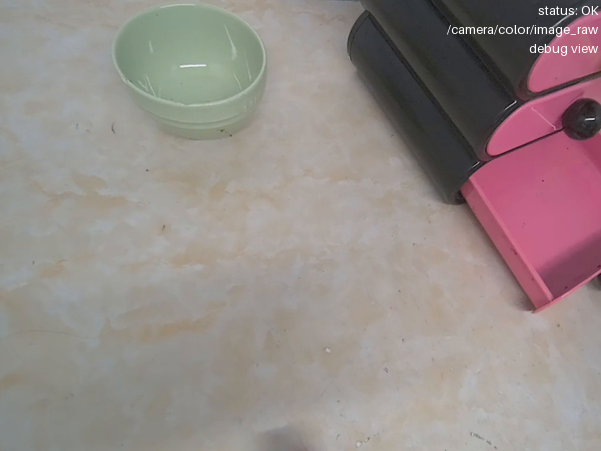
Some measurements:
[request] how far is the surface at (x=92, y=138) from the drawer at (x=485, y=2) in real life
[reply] 31.4 cm
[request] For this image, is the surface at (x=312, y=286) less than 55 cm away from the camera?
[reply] yes
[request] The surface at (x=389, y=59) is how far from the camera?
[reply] 35.3 cm
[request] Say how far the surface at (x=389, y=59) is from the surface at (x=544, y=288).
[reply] 22.7 cm
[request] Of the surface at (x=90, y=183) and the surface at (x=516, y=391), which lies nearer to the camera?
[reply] the surface at (x=516, y=391)
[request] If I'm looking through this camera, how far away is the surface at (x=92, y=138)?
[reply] 35.5 cm
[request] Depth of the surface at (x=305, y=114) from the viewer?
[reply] 38.4 cm
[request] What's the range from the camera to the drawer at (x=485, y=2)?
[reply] 23.9 cm
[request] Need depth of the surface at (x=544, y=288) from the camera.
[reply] 27.4 cm
